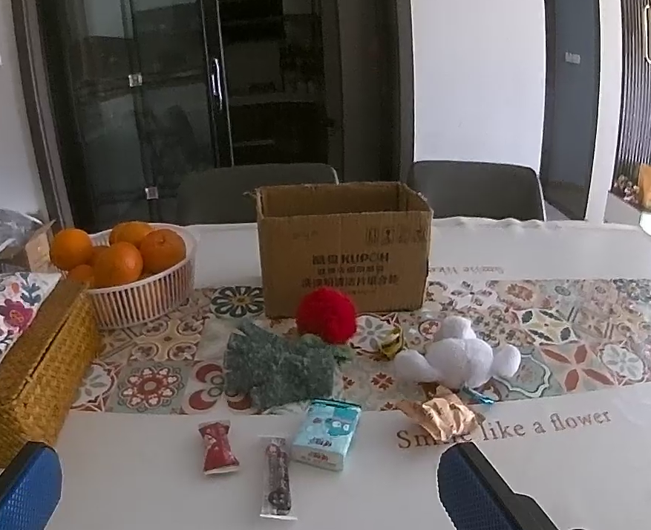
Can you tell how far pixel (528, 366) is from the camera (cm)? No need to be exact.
Close to 54 cm.
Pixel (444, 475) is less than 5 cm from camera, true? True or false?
false
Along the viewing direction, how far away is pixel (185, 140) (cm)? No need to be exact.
About 179 cm from the camera.
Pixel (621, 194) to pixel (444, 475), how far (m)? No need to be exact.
Straight line: 3.18 m.
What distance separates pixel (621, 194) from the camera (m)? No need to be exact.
About 2.55 m from the camera.
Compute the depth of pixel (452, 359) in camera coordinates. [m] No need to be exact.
About 0.49 m from the camera.
